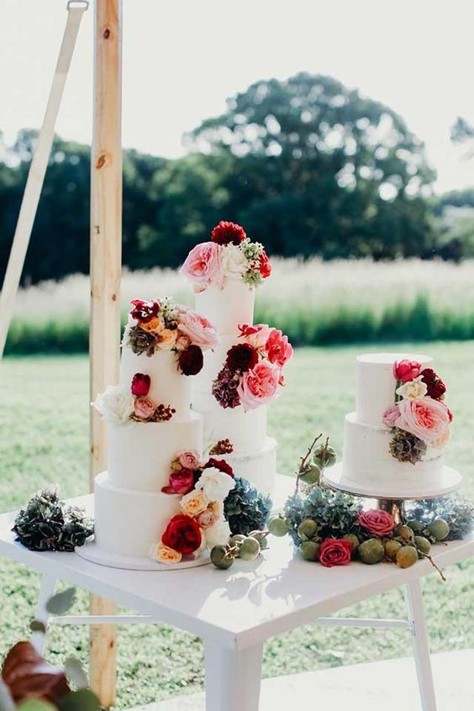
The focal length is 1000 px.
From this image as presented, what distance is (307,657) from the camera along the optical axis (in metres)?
3.84

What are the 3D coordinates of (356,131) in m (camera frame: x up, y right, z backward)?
(1.15, 0.61, -5.13)

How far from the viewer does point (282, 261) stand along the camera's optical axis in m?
5.07

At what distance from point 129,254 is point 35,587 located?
5.74 ft

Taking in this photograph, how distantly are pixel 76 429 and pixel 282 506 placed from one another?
2565 mm

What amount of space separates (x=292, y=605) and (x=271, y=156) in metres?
3.72

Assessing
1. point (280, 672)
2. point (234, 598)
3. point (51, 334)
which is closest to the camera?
point (234, 598)

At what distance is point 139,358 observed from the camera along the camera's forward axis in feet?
6.18

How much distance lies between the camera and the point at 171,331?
1.87 metres

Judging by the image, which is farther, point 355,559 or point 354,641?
point 354,641

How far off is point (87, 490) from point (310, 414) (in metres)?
1.10

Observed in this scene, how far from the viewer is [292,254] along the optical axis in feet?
16.7

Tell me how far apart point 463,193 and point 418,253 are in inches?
15.2

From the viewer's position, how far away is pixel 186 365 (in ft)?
6.15

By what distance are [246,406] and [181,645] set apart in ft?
6.55

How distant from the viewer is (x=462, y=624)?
4055 mm

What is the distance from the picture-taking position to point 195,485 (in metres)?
1.87

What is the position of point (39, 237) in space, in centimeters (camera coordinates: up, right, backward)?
(57, -96, -485)

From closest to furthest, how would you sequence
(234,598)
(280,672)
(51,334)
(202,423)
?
(234,598) → (202,423) → (280,672) → (51,334)

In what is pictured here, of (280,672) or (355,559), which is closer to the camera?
(355,559)

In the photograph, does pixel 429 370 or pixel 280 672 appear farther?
pixel 280 672

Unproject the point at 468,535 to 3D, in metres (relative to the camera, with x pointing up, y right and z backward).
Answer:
(-0.37, 0.47, -2.04)

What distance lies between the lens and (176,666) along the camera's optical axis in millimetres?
3678
